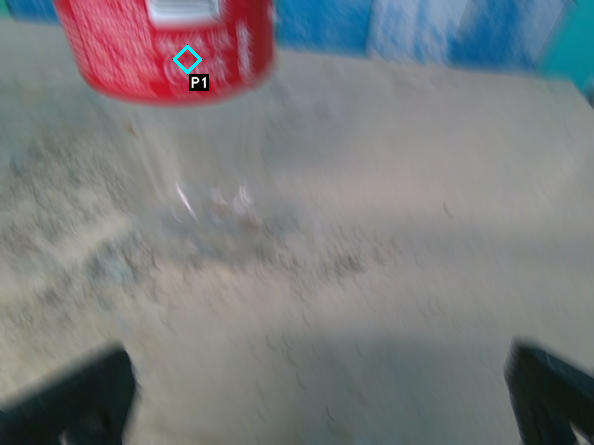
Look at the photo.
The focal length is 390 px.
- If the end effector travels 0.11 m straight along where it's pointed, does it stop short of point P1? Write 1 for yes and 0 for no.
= 0
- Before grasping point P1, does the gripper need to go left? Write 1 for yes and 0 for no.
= 1
